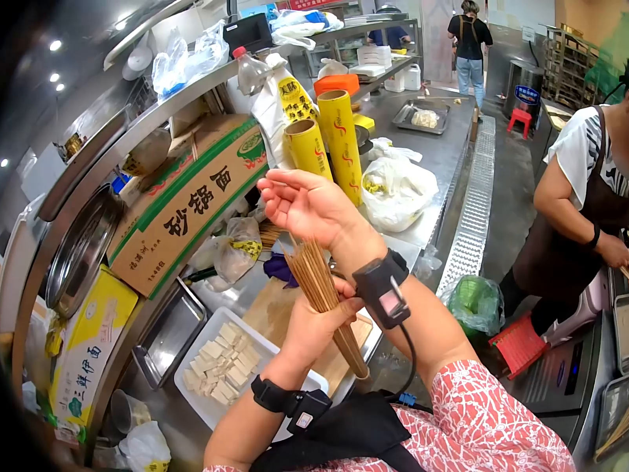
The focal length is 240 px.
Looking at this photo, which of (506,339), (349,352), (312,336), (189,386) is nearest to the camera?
(312,336)

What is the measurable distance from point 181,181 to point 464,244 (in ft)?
5.916

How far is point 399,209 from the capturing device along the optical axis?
67.1 cm

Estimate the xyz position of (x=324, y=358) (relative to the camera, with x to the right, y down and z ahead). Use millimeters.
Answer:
(18, 318, 573)

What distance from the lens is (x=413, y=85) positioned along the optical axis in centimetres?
150.7

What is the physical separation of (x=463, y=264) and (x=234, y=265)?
4.886ft

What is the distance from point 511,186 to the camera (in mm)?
1679

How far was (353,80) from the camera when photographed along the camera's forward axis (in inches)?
31.75

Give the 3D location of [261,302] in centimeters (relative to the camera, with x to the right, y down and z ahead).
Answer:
(-16.5, 20.2, 71.3)

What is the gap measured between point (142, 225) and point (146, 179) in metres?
0.228

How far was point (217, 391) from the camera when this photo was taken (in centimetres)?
50.7

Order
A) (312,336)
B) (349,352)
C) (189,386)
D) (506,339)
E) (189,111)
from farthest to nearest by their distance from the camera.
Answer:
(506,339)
(189,111)
(189,386)
(349,352)
(312,336)

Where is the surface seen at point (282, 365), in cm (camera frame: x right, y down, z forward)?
(-4.1, 14.7, 24.7)

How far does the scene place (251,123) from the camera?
51.4cm

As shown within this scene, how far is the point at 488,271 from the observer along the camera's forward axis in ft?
4.809

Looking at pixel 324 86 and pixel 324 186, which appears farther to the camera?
pixel 324 86

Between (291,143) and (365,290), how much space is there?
0.460 m

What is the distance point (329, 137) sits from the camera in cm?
65.1

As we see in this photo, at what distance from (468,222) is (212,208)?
1909 millimetres

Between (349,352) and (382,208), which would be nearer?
(349,352)

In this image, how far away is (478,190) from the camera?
1.893 m

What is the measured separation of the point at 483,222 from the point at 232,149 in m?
1.997

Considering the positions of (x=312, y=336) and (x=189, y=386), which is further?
(x=189, y=386)
